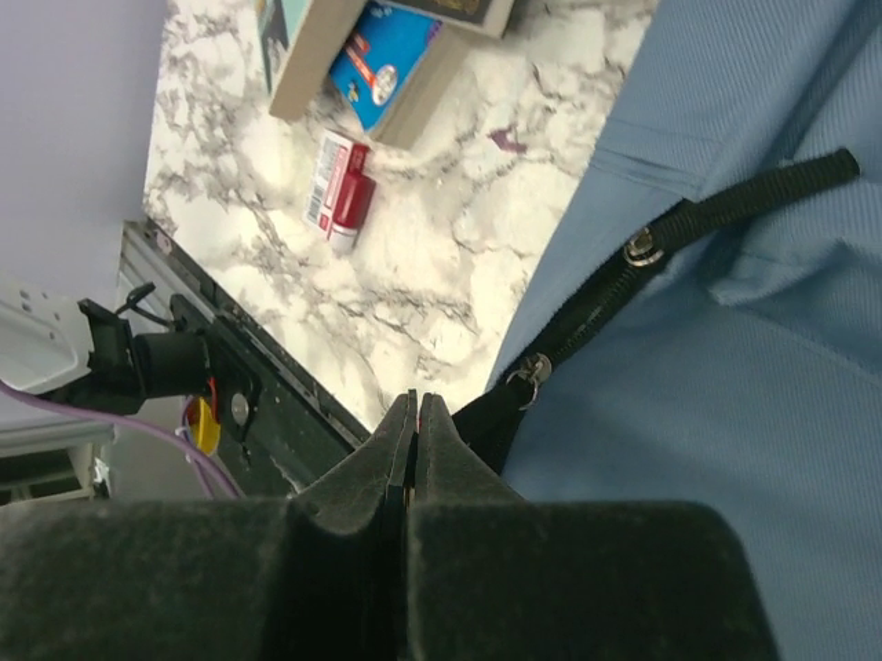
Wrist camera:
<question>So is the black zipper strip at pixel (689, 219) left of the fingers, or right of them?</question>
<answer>Right</answer>
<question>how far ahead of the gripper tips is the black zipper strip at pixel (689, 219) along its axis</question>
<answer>3.8 cm</answer>
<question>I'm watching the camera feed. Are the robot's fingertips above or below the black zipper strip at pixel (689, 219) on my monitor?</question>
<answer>Below</answer>
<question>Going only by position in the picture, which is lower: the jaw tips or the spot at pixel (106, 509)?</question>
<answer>The spot at pixel (106, 509)</answer>
